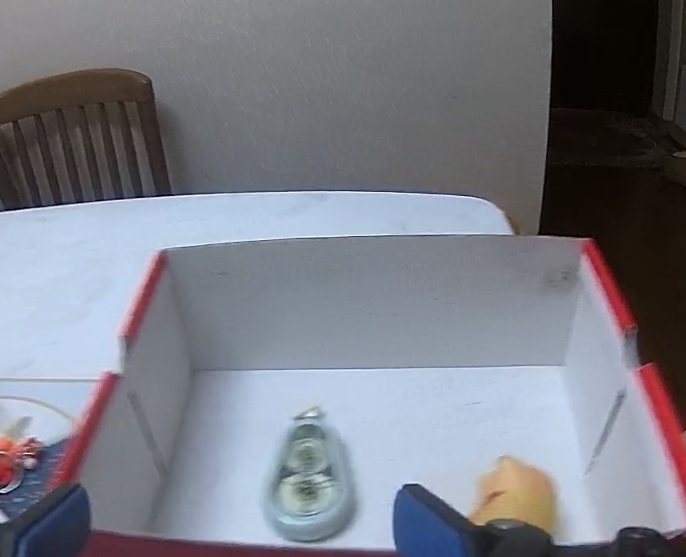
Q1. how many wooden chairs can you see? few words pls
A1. just one

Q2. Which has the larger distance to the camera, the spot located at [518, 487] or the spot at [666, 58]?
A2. spot at [666, 58]

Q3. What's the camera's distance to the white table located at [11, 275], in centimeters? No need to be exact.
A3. 56

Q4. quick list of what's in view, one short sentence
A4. A white box with red edges holding a grey teardrop-shaped item and a tan lump, on a white table with a wooden chair behind, plus some red bits at the left and blue and black gripper parts at the bottom.

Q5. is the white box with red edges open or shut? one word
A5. open

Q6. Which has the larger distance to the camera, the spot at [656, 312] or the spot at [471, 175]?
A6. spot at [656, 312]

